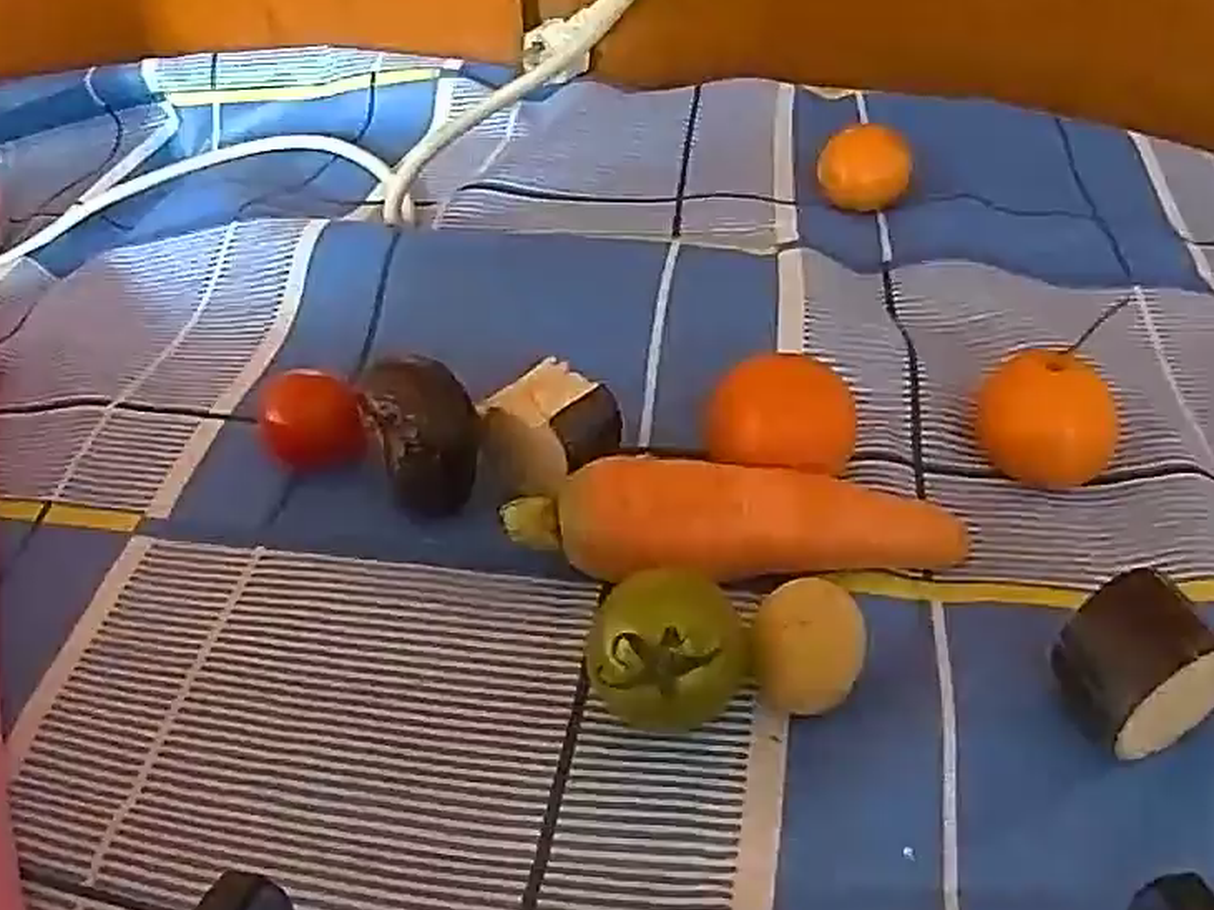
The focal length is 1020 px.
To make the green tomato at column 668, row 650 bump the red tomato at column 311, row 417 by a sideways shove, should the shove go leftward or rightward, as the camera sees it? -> Leftward
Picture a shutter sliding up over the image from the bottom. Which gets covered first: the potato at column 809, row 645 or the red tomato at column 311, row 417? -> The potato
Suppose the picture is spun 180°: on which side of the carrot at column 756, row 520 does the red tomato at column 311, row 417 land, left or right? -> Right
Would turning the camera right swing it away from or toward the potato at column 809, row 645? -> Toward
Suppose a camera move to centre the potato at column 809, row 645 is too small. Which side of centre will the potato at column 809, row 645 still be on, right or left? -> Right
